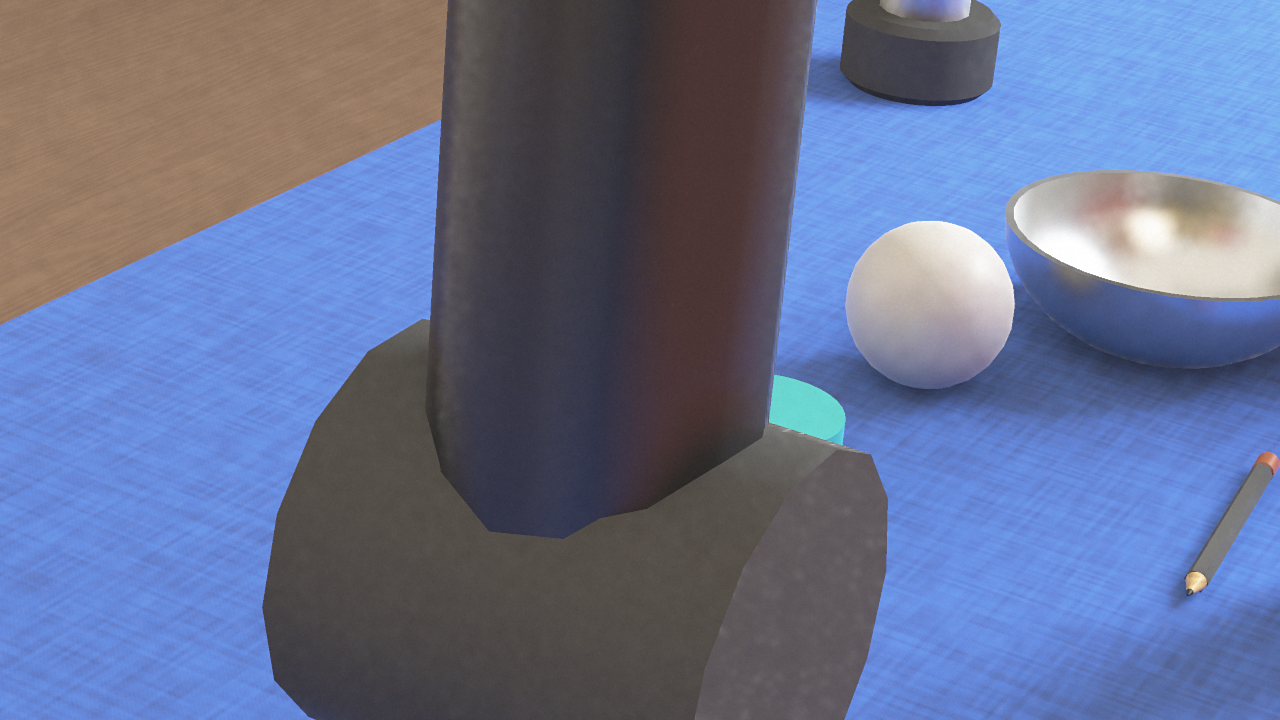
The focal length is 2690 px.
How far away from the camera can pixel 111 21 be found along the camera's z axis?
3.19 meters

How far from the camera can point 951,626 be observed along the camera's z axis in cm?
77.1

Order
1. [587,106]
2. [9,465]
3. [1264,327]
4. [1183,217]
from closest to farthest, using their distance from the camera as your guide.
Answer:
[587,106], [9,465], [1264,327], [1183,217]

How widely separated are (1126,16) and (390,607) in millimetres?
868

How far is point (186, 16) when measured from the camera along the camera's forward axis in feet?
10.59

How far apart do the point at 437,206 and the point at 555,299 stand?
0.04 m

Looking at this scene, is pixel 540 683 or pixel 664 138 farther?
pixel 540 683

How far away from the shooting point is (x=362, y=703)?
54.7 centimetres

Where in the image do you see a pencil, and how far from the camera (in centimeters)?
(1231, 523), 82.8 centimeters

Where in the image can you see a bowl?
[1151, 253]

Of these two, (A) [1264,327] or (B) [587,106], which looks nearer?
(B) [587,106]

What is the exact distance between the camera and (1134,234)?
3.300 feet

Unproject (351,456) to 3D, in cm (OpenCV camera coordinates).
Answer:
(-5.8, 1.9, 53.9)

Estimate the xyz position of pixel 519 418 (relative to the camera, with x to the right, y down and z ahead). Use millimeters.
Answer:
(-23, 11, 512)

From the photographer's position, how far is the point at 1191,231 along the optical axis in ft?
3.29

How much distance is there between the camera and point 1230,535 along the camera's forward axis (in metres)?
0.82

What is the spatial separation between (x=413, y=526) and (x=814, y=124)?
25.21 inches

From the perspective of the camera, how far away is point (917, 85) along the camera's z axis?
3.837 ft

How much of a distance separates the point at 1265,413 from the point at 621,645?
0.47 m
